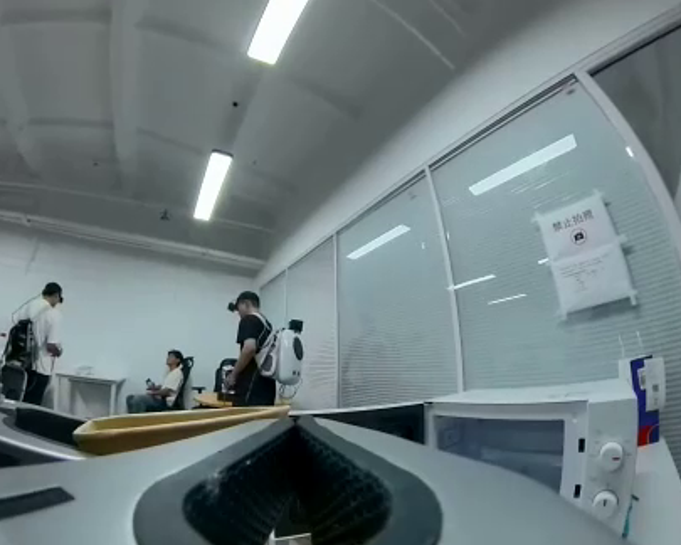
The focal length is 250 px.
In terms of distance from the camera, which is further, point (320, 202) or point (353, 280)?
point (320, 202)

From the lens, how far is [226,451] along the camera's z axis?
0.067 metres

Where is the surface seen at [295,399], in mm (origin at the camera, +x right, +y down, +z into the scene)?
(-451, 1341, 2454)

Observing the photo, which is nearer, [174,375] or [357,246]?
[357,246]

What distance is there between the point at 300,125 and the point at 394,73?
3.652ft

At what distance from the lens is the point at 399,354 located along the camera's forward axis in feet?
5.162

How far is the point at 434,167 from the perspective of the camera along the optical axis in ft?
5.400

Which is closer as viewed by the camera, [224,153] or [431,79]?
[431,79]

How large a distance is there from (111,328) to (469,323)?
3977 mm

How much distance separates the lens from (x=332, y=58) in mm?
1976

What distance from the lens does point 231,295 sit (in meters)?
3.780

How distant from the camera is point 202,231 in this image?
3.679m

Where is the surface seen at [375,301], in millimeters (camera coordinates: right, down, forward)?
(259, 211, 1849)

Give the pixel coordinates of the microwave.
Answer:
(540, 451)

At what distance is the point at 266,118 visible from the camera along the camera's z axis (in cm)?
249.4

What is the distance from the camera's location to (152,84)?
1879mm

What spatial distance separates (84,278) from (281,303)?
2.887m

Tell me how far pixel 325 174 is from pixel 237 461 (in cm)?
306.2
